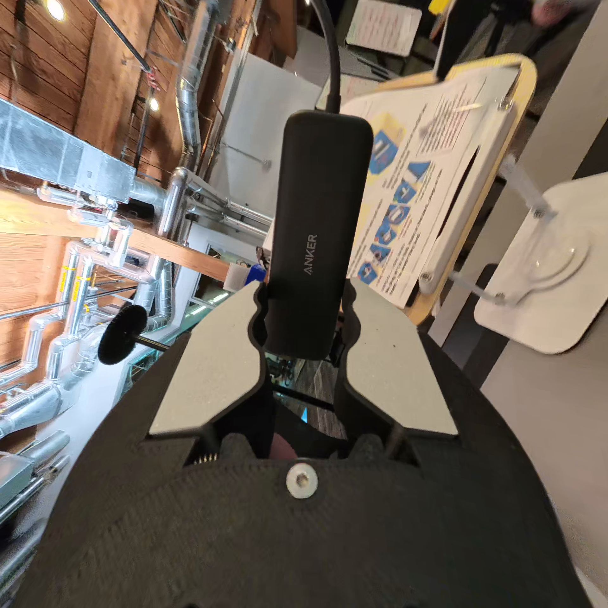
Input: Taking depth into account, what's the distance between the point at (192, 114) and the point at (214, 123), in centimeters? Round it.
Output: 98cm
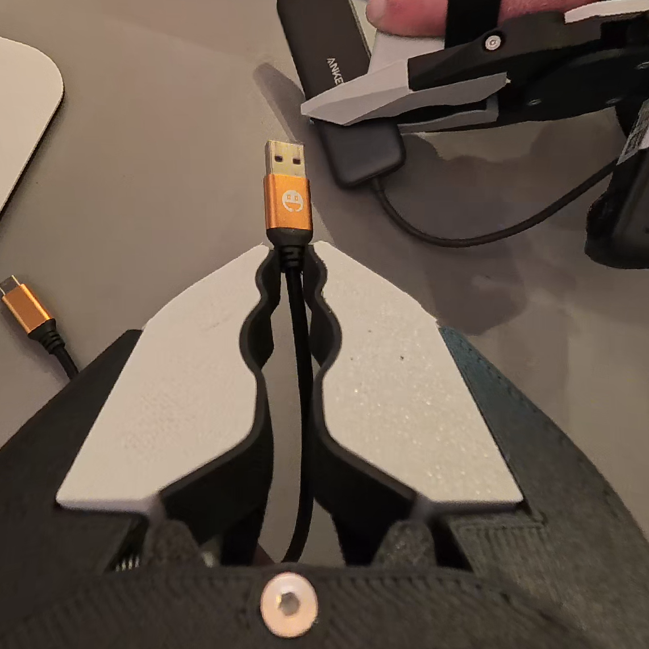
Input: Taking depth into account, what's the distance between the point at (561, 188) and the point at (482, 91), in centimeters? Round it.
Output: 12cm
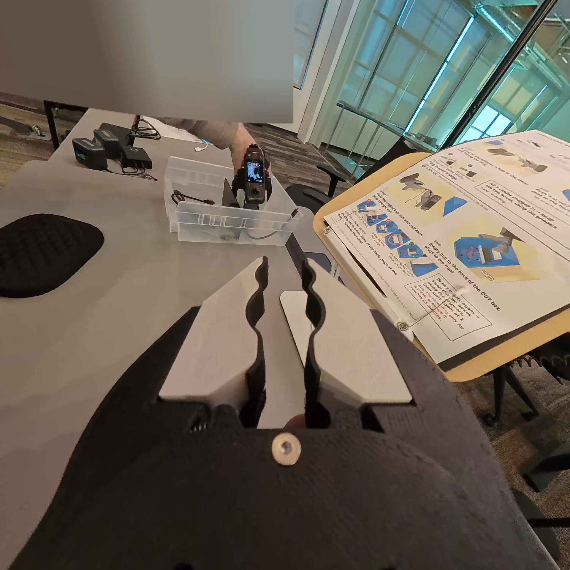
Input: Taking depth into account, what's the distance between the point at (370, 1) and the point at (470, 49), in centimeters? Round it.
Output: 241cm
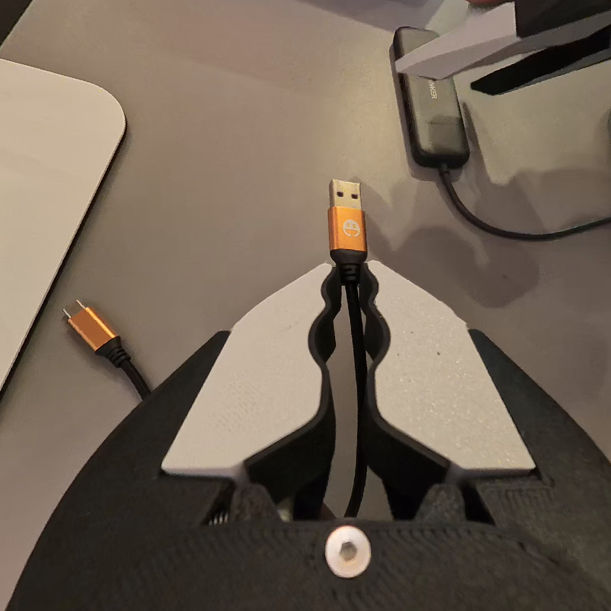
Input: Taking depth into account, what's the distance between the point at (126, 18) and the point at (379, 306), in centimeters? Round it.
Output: 28cm
